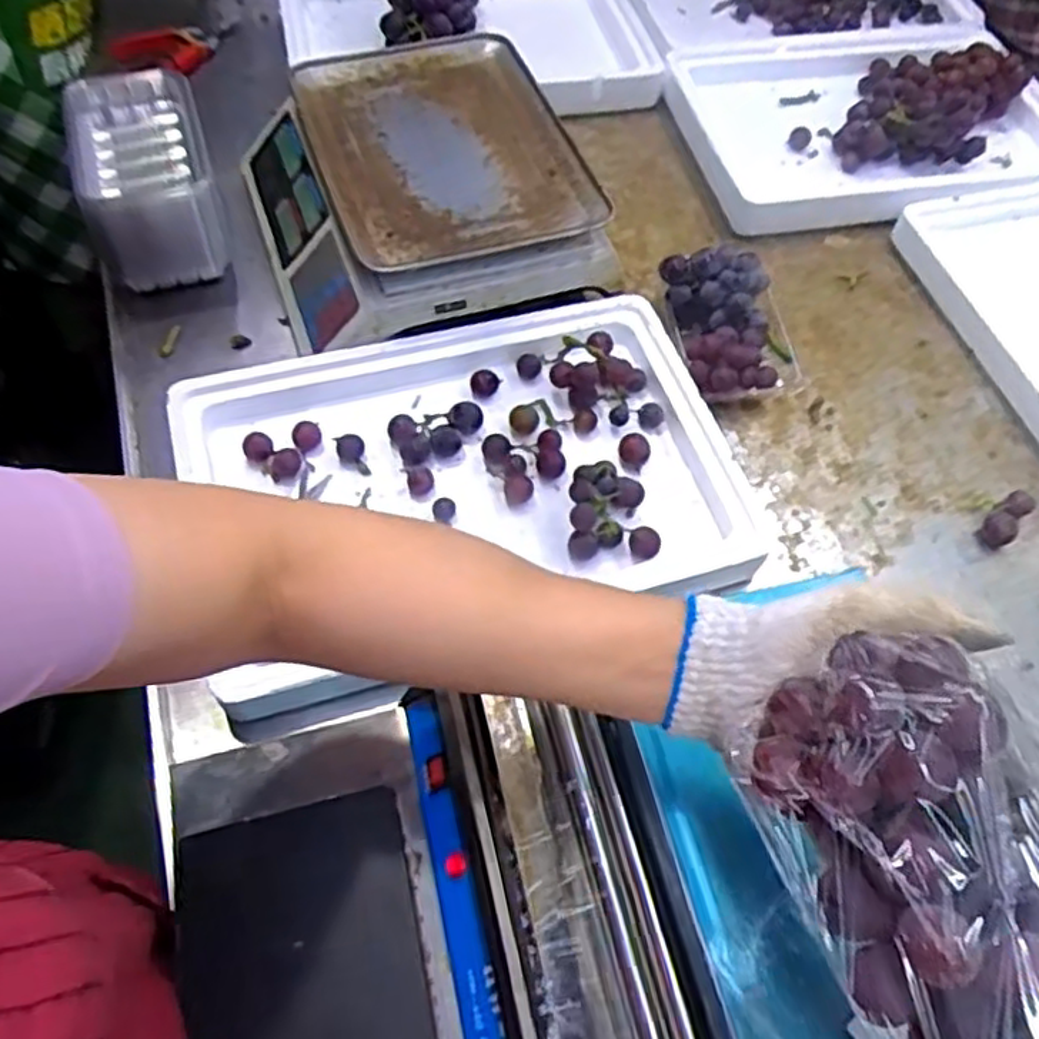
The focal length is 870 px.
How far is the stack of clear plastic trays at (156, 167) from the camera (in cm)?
88.1
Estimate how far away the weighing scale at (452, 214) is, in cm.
88.2
